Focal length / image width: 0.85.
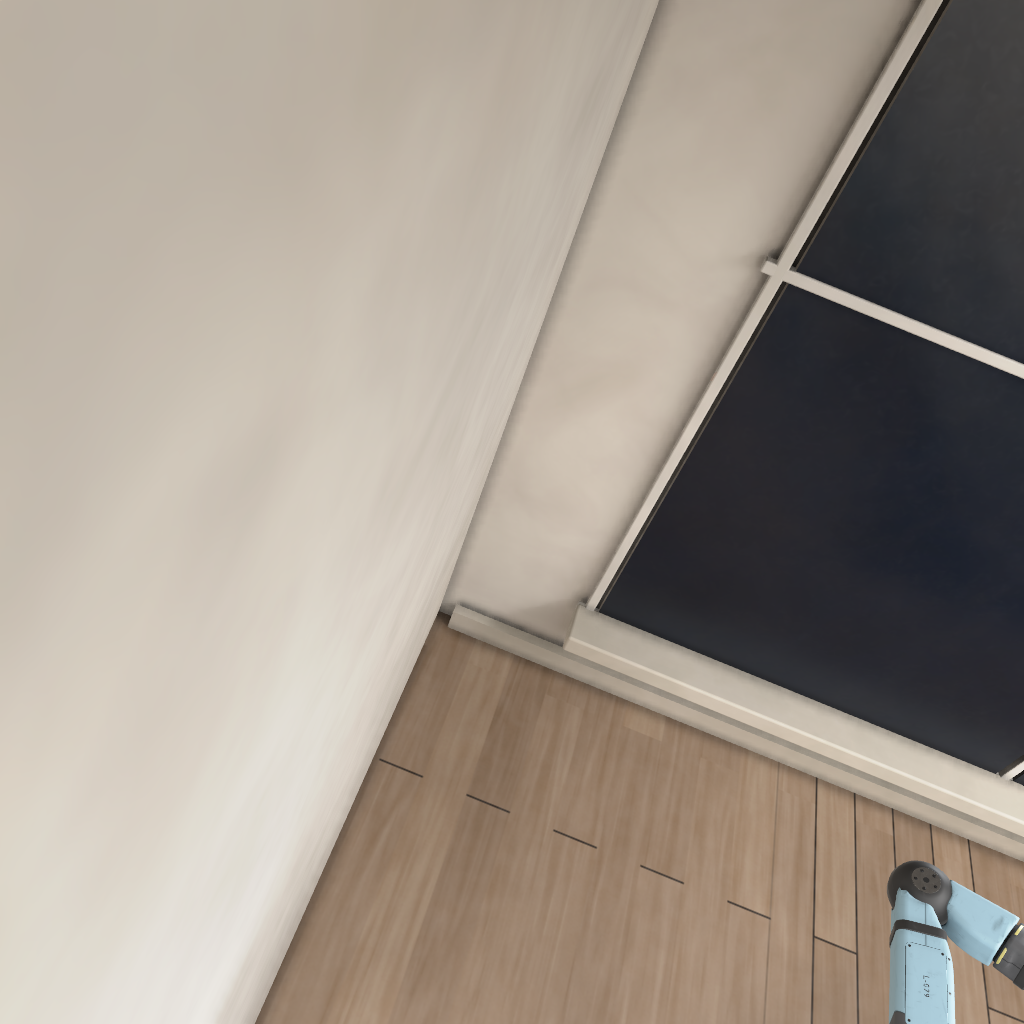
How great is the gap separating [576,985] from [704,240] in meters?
1.926

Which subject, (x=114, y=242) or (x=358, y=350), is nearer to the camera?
(x=114, y=242)

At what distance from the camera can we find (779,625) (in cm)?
261.7

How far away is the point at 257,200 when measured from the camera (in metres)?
0.274

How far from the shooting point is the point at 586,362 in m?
2.244

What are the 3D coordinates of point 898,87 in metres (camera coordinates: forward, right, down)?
(1.664, 0.729, -0.801)

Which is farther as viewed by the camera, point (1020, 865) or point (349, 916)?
point (1020, 865)

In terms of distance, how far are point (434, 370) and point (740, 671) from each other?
7.405 feet

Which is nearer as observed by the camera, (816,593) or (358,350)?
(358,350)

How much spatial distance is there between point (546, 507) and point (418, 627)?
1.994ft

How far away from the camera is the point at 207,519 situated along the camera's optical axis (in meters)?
0.346

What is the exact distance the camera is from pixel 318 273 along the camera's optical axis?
359 mm

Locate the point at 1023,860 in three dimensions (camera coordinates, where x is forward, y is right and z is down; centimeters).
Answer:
(302.1, 175.3, 119.4)

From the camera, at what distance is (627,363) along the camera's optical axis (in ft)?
7.264

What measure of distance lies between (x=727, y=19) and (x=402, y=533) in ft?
4.158

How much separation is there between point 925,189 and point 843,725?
5.475 ft

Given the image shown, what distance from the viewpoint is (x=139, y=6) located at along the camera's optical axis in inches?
7.11

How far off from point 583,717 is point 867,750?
88.5cm

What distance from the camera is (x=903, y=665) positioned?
2588 millimetres

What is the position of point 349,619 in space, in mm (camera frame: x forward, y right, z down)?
(874, -161, 107)

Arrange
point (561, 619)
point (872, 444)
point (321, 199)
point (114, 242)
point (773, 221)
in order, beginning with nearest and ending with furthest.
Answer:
point (114, 242) → point (321, 199) → point (773, 221) → point (872, 444) → point (561, 619)

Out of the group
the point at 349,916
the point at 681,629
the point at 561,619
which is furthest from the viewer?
the point at 561,619

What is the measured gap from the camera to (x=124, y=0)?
0.175 metres
